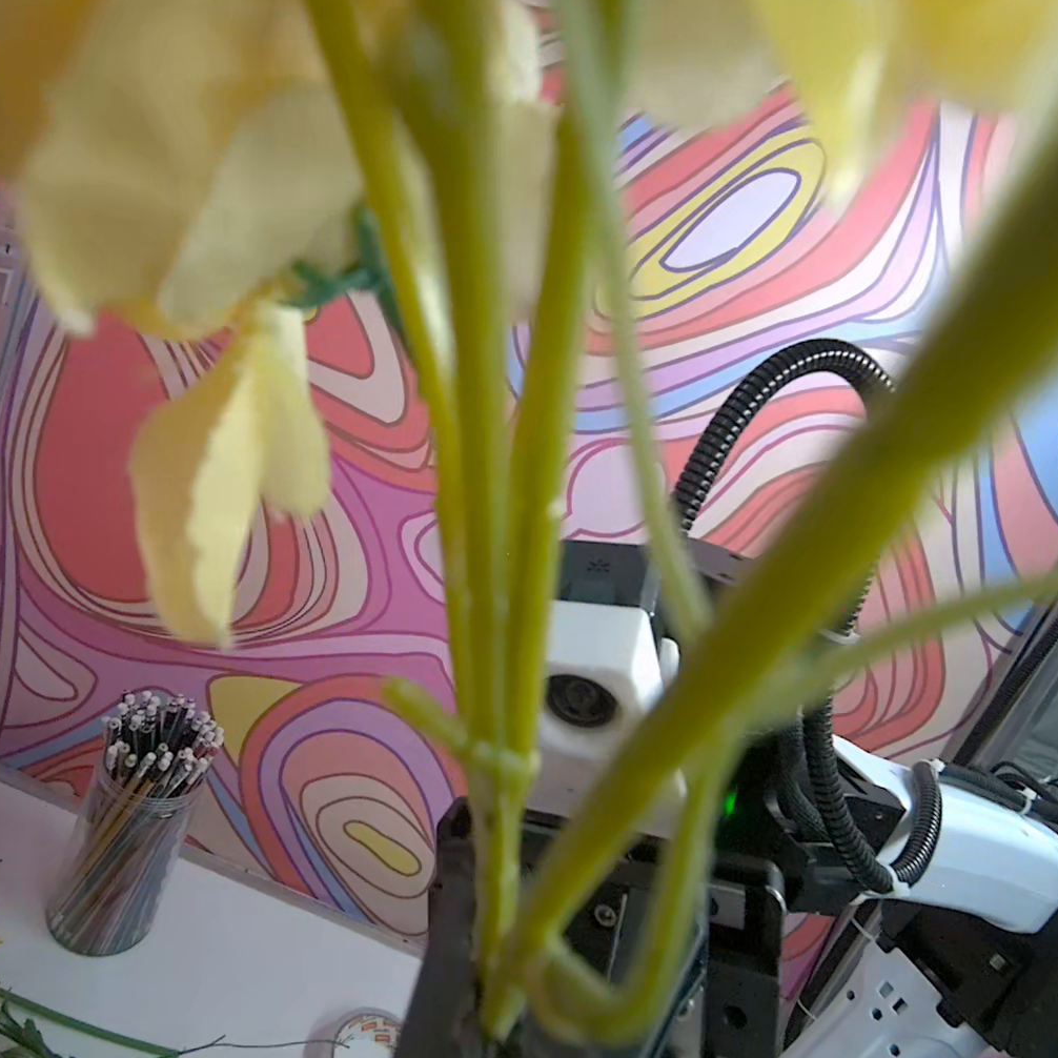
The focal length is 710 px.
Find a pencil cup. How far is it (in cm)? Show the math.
Location: (122, 845)
Edge pixels: (70, 848), (165, 881)
Size in pixels = sqrt((165 - 70)^2 + (881 - 848)^2) = 101 px
True size ≈ 7.7 cm
Distance = focal length * true size / size in pixels = 710 * 7.7 / 101 = 54.1 cm
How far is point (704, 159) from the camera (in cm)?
59.2
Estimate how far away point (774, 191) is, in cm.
59.7
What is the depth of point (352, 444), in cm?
65.9
